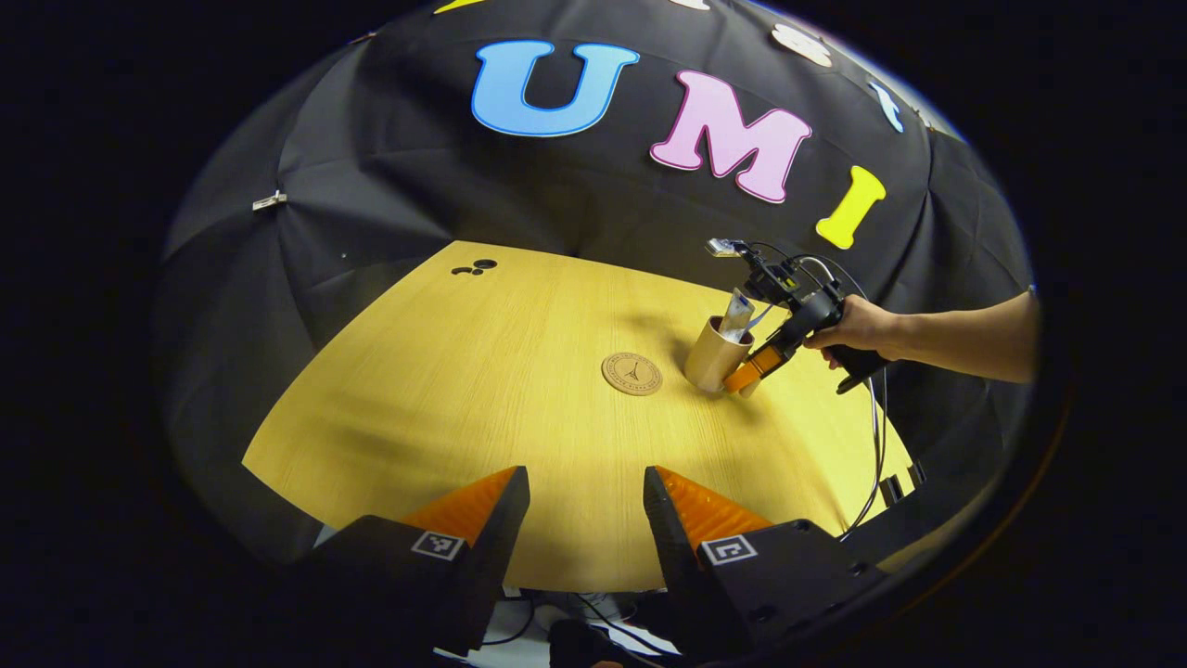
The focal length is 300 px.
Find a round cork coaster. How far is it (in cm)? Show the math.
Location: (632, 373)
Opposite edges: (601, 364), (661, 383)
Size in the image = sqrt((661 - 601)^2 + (383 - 364)^2) = 63 px
Actual size ≈ 8.8 cm
Distance = focal length * actual size / size in the image = 300 * 8.8 / 63 = 41.9 cm
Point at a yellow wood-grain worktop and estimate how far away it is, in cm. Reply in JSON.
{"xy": [482, 390], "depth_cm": 32.0}
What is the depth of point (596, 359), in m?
0.411
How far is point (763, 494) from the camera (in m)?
0.260
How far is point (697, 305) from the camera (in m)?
0.628
